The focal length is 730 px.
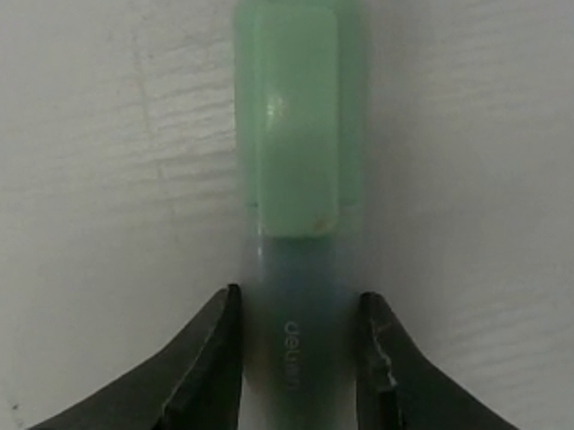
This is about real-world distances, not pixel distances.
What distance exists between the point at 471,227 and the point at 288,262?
41 millimetres

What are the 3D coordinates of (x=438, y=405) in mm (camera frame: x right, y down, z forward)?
(19, 23, 88)

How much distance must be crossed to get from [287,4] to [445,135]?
4.3cm

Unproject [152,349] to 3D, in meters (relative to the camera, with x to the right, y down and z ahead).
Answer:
(-0.029, 0.029, 0.159)

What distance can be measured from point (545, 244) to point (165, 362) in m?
0.085

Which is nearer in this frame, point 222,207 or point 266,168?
point 266,168

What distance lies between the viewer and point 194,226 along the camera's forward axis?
15.3 cm

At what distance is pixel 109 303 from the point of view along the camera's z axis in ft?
0.518

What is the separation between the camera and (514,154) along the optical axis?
145 mm

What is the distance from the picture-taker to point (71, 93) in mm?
151

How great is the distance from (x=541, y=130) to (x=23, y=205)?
0.109 m

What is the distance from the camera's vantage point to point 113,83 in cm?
15.0

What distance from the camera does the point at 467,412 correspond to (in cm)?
8.5

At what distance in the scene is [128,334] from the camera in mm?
159

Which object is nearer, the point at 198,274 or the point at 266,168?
the point at 266,168

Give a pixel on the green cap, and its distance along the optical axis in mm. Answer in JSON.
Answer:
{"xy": [298, 107], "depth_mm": 128}

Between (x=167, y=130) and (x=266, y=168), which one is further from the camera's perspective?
(x=167, y=130)

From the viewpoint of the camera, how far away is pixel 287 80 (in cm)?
12.8
